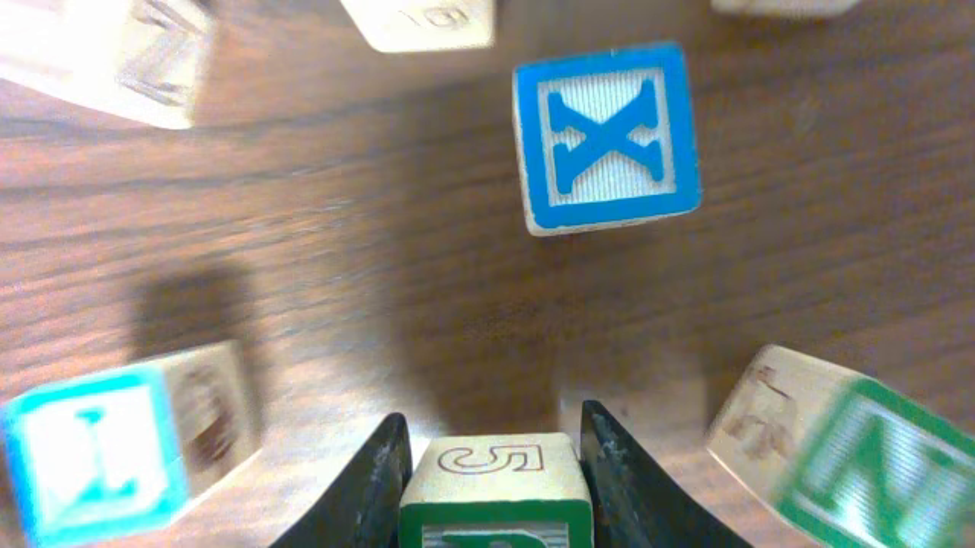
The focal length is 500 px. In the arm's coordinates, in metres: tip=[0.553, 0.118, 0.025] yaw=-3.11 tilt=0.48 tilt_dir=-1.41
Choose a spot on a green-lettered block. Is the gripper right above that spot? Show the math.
Green-lettered block: pixel (491, 486)
Going straight down, the gripper lands at: (481, 452)
Error right in the image: about 0.002 m
Error up in the image: about 0.001 m
Image right, in the arm's axes = (cos(yaw), sin(yaw)) = (cos(-3.11), sin(-3.11)) = (-1.000, -0.032)
Image up, in the arm's axes = (-sin(yaw), cos(yaw)) = (0.032, -1.000)
Move = error right * image right + error up * image up = 0.002 * (-1.000, -0.032) + 0.001 * (0.032, -1.000) = (-0.002, -0.001) m
Goal = tip + move = (0.553, 0.118) + (-0.002, -0.001) = (0.551, 0.117) m
Distance to move = sqrt((-0.002)^2 + (-0.001)^2) = 0.002 m
Lined up (within 0.02 m)? 0.002 < 0.02, so yes
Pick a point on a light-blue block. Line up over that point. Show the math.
Light-blue block: pixel (98, 455)
Going straight down, the gripper lands at: (481, 452)
Error right in the image: about -0.074 m
Error up in the image: about -0.002 m
Image right, in the arm's axes = (cos(yaw), sin(yaw)) = (cos(-3.11), sin(-3.11)) = (-1.000, -0.032)
Image up, in the arm's axes = (-sin(yaw), cos(yaw)) = (0.032, -1.000)
Move = error right * image right + error up * image up = -0.074 * (-1.000, -0.032) + (-0.002) * (0.032, -1.000) = (0.074, 0.004) m
Goal = tip + move = (0.553, 0.118) + (0.074, 0.004) = (0.627, 0.122) m
Distance to move = sqrt(0.074^2 + 0.004^2) = 0.074 m
Lined up to begin with (within 0.02 m)? 0.074 >= 0.02, so no
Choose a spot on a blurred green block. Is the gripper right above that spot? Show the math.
Blurred green block: pixel (853, 455)
Going straight down, the gripper lands at: (481, 452)
Error right in the image: about 0.066 m
Error up in the image: about 0.003 m
Image right, in the arm's axes = (cos(yaw), sin(yaw)) = (cos(-3.11), sin(-3.11)) = (-1.000, -0.032)
Image up, in the arm's axes = (-sin(yaw), cos(yaw)) = (0.032, -1.000)
Move = error right * image right + error up * image up = 0.066 * (-1.000, -0.032) + 0.003 * (0.032, -1.000) = (-0.066, -0.005) m
Goal = tip + move = (0.553, 0.118) + (-0.066, -0.005) = (0.487, 0.113) m
Distance to move = sqrt((-0.066)^2 + (-0.005)^2) = 0.066 m
Lined up (within 0.02 m)? 0.066 >= 0.02, so no
